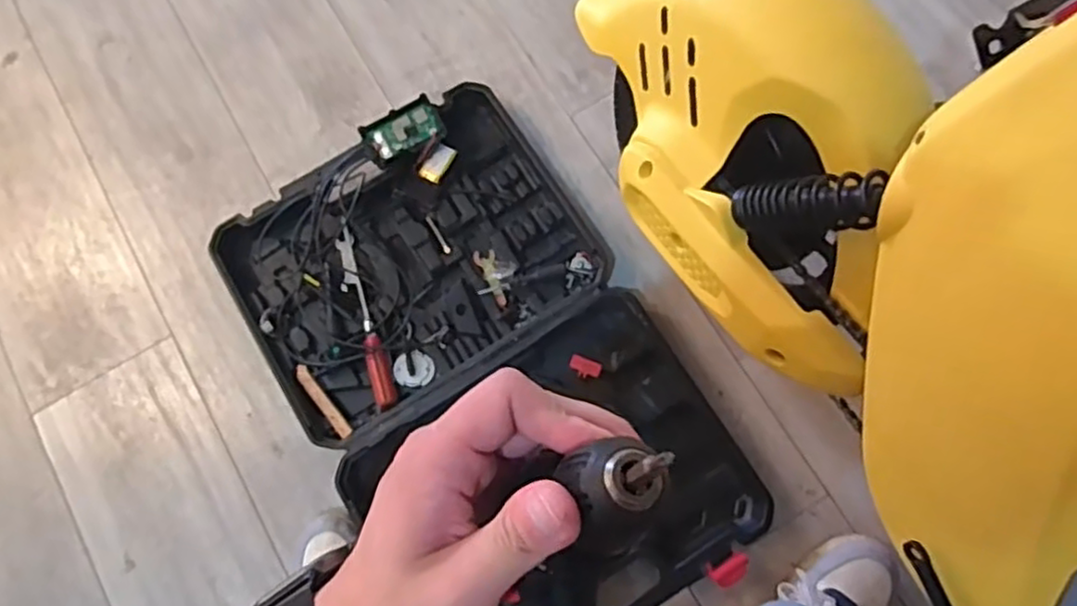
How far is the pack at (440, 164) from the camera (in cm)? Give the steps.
Opposite edges: (448, 146), (426, 180)
Physical span ≈ 5.2 cm
Span in the image = √((448 - 426)² + (180 - 146)²) = 40 px
Focal length ≈ 720 px
Distance from the camera = focal length × physical span / span in the image = 720 × 5.2 / 40 = 93.6 cm
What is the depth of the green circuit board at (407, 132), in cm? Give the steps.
Opposite edges: (368, 144), (437, 107)
Physical span ≈ 10.0 cm
Span in the image = √((437 - 368)² + (144 - 107)²) = 78 px
Distance from the camera = focal length × physical span / span in the image = 720 × 10.0 / 78 = 92.3 cm
